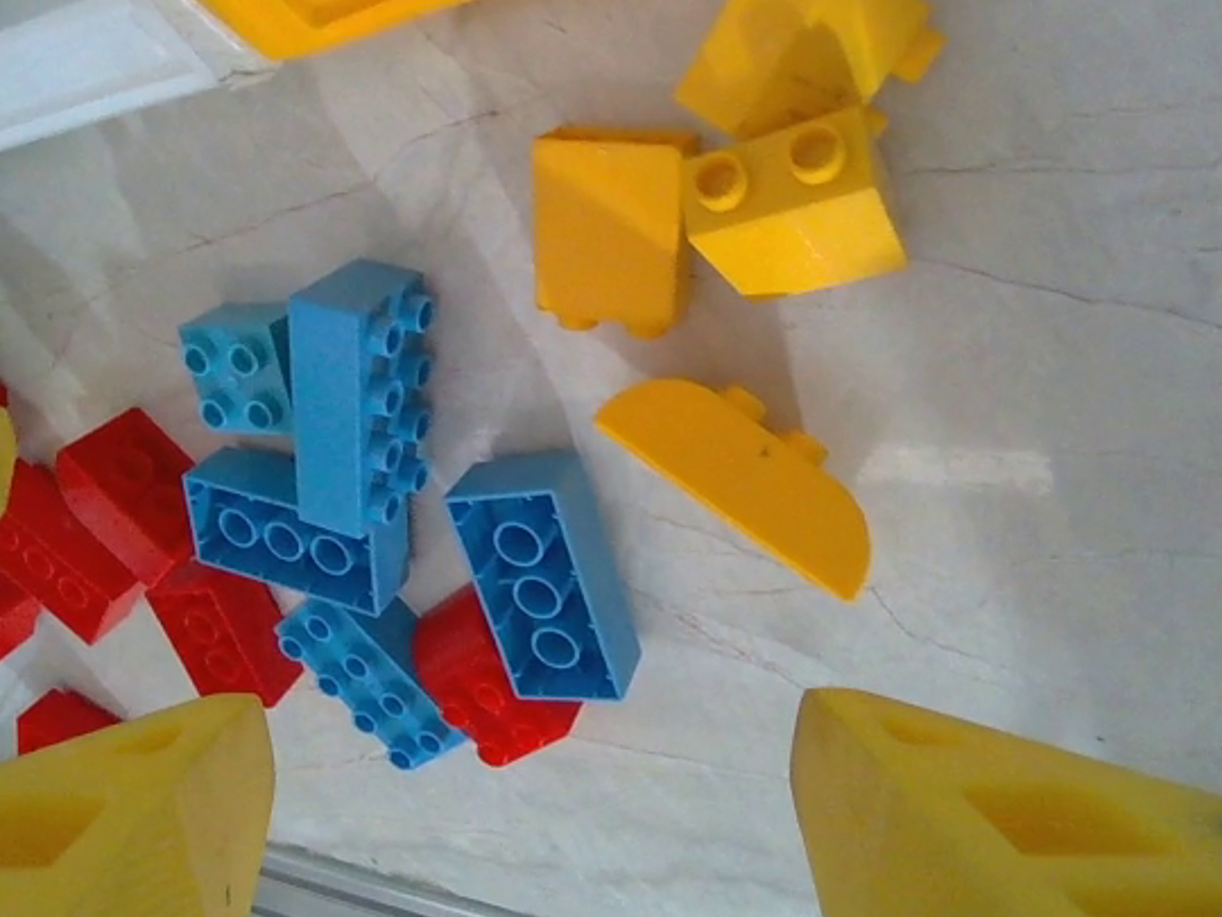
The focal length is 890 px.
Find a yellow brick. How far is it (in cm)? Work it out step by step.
Location: (797, 195)
Edge pixels: (689, 236), (881, 186)
Size in the image = √((881 - 689)² + (236 - 186)²) = 198 px
Physical size ≈ 3.2 cm
Depth = focal length · physical size / size in the image = 890 · 3.2 / 198 = 14.4 cm
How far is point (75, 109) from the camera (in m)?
0.202
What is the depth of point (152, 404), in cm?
28.4
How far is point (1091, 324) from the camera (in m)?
0.171
